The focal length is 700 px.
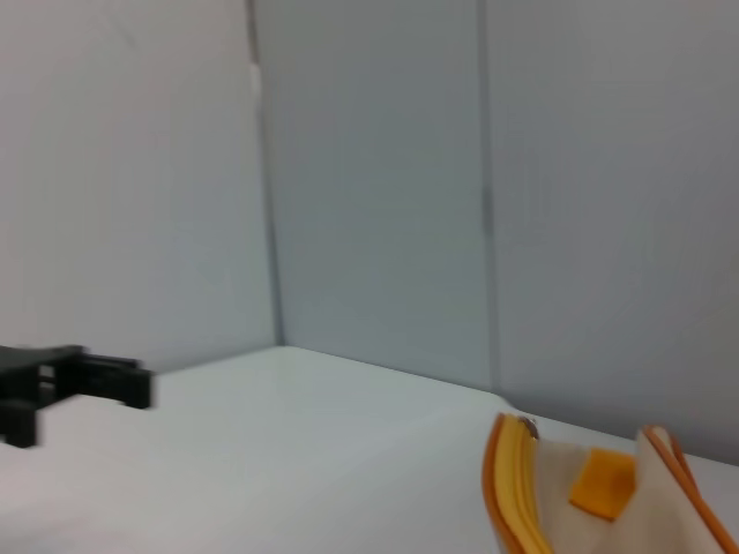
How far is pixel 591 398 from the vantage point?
2.031ft

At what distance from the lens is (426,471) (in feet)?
1.812

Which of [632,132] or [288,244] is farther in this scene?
[288,244]

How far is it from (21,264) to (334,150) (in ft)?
1.253

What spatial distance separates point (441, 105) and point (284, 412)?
343 millimetres

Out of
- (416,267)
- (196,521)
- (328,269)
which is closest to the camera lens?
(196,521)

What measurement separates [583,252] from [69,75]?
61.7 centimetres

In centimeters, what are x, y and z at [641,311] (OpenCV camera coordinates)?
(21.4, 2.6, 57.1)

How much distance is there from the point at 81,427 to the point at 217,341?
0.286 metres

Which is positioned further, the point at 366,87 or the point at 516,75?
the point at 366,87

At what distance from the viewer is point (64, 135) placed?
82.5 centimetres

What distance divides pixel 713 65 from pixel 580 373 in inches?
10.71

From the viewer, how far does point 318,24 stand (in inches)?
32.03

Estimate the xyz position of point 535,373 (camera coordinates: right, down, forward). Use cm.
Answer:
(14.9, 8.9, 66.0)

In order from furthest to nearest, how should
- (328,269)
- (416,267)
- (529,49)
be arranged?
(328,269), (416,267), (529,49)

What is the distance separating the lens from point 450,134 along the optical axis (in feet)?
2.259

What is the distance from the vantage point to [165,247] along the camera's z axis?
912 mm

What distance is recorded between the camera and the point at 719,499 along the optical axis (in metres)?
0.492

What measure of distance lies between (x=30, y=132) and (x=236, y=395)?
1.249 feet

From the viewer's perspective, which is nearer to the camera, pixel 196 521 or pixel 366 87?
pixel 196 521

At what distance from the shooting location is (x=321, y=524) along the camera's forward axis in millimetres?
483

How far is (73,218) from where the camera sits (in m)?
0.839

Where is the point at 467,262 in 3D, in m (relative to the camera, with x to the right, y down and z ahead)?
(0.090, -0.016, 0.700)
